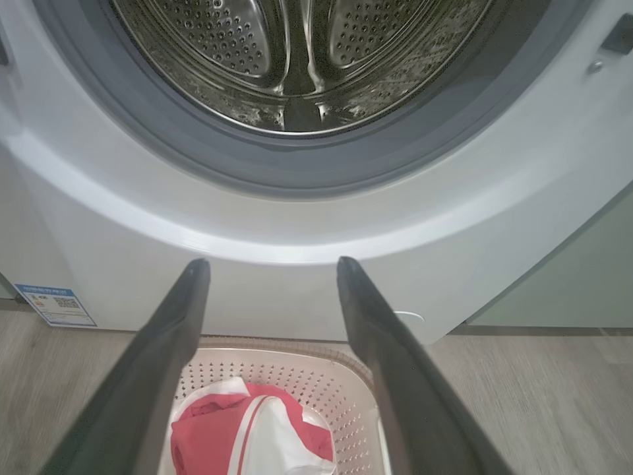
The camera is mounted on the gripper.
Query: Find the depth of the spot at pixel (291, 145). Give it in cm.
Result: 31.7 cm
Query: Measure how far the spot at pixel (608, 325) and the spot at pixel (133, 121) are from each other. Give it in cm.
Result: 80.8 cm
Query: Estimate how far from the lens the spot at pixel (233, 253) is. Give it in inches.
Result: 13.5 in
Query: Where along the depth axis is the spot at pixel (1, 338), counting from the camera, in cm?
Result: 44.7 cm
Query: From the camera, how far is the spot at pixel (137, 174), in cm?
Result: 27.3 cm
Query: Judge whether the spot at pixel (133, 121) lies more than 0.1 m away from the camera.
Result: yes
